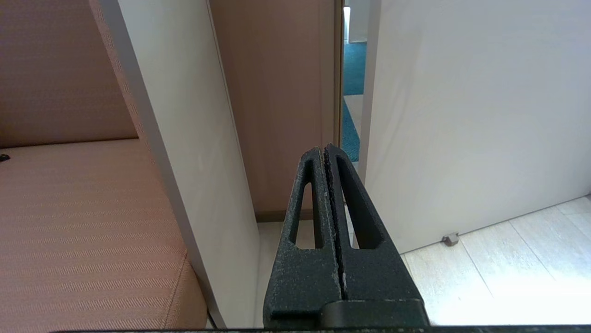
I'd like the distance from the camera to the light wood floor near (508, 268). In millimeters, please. 865 millimeters
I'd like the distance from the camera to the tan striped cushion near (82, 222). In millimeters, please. 556 millimeters
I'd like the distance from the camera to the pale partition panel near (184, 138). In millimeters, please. 430 millimeters
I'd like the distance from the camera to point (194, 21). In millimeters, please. 519 millimeters
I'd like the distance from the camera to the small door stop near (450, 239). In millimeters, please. 932 millimeters
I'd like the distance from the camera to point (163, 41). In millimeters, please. 385 millimeters
